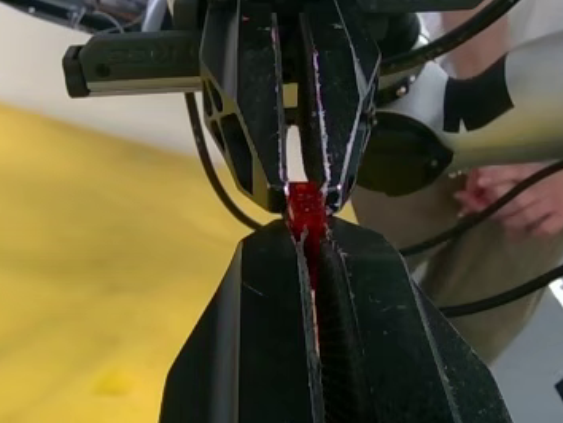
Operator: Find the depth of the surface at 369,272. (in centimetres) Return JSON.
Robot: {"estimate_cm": 7.7}
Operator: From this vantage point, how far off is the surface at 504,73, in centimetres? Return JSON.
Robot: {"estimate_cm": 32.5}
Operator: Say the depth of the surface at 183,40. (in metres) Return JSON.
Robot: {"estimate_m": 0.173}
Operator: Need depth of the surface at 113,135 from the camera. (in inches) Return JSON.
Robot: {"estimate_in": 19.0}
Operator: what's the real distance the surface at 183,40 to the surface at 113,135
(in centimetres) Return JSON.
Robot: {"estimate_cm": 32.8}
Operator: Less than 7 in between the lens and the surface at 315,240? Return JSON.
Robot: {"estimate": true}
